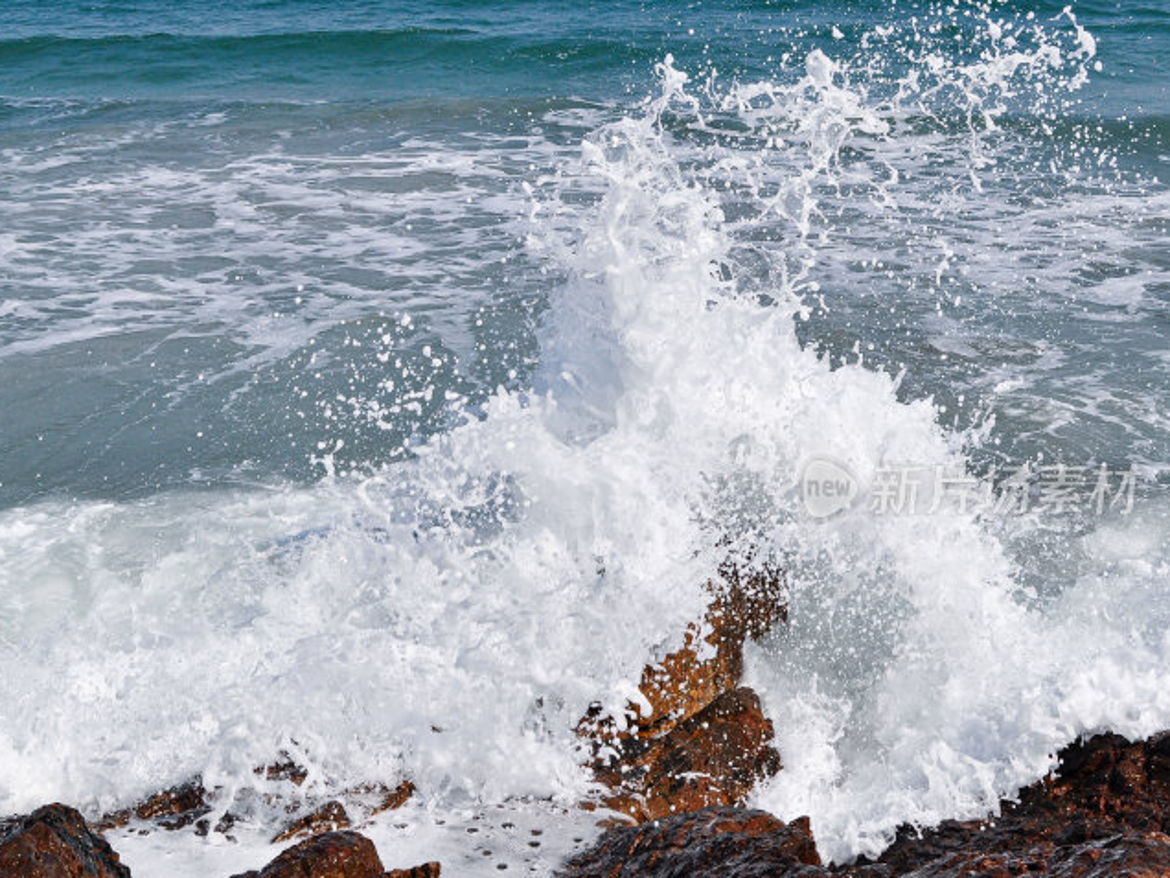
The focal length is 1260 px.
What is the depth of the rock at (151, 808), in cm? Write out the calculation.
Edge pixels: (97, 830), (205, 788)
Real span ≈ 36.4 cm
Span in pixels = √((205 − 97)² + (830 − 788)²) = 116 px
Distance from the camera = focal length × real span / span in pixels = 1260 × 36.4 / 116 = 395.4 cm
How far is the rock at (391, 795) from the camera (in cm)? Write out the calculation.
Edge pixels: (372, 811), (415, 785)
Real span ≈ 16.1 cm
Span in pixels = √((415 − 372)² + (811 − 785)²) = 50 px
Distance from the camera = focal length × real span / span in pixels = 1260 × 16.1 / 50 = 405.7 cm
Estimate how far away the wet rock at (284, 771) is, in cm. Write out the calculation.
Edge pixels: (255, 768), (307, 776)
Real span ≈ 17.0 cm
Span in pixels = √((307 − 255)² + (776 − 768)²) = 53 px
Distance from the camera = focal length × real span / span in pixels = 1260 × 17.0 / 53 = 404.2 cm
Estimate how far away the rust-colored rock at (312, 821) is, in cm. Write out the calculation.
Edge pixels: (272, 838), (350, 820)
Real span ≈ 24.8 cm
Span in pixels = √((350 − 272)² + (838 − 820)²) = 80 px
Distance from the camera = focal length × real span / span in pixels = 1260 × 24.8 / 80 = 390.6 cm
